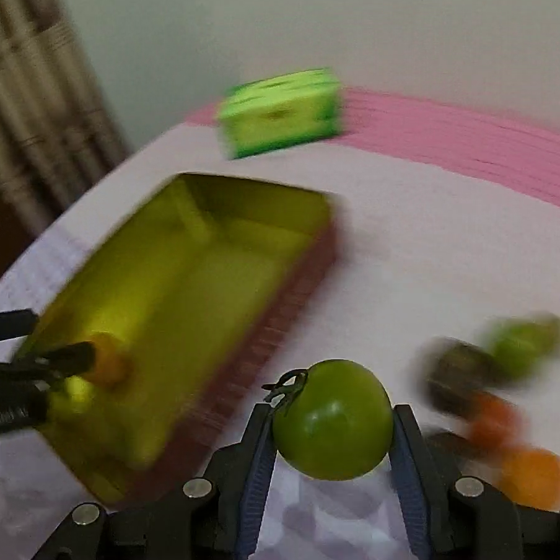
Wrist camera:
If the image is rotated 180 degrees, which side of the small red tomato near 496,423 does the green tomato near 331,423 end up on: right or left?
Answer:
Right
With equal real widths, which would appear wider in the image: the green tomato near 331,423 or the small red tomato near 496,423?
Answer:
The green tomato
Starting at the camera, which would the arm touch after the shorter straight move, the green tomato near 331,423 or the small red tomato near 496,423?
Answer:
The green tomato
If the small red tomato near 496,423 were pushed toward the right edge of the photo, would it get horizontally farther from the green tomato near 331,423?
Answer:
Yes
